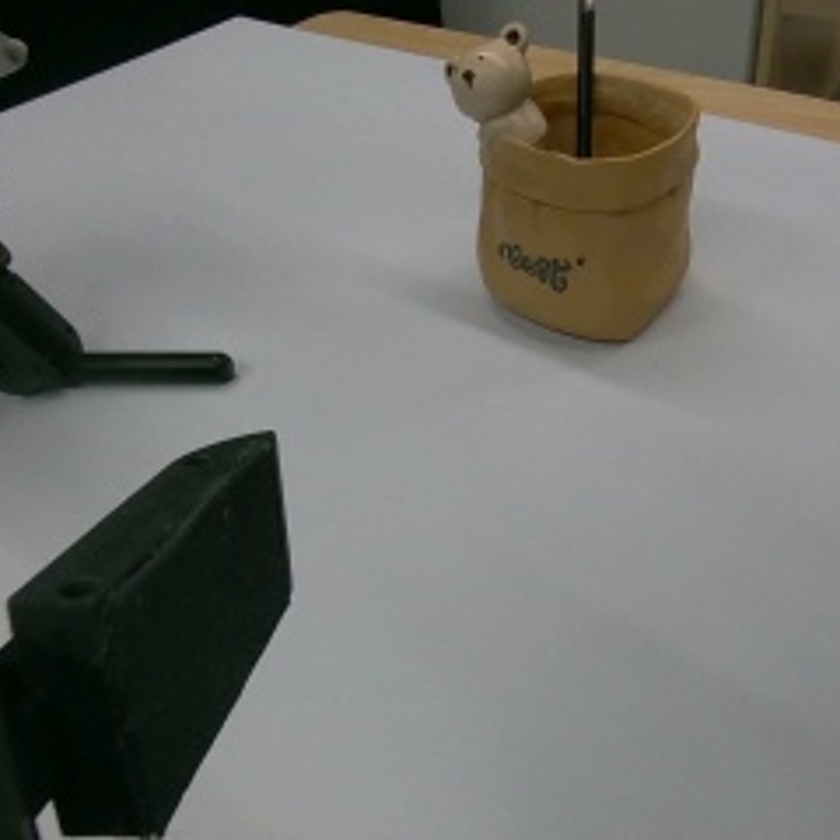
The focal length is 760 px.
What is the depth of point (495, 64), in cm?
24.5
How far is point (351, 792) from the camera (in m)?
0.184
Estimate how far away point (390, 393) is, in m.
0.285
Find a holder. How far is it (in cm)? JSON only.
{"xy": [589, 218], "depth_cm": 25.6}
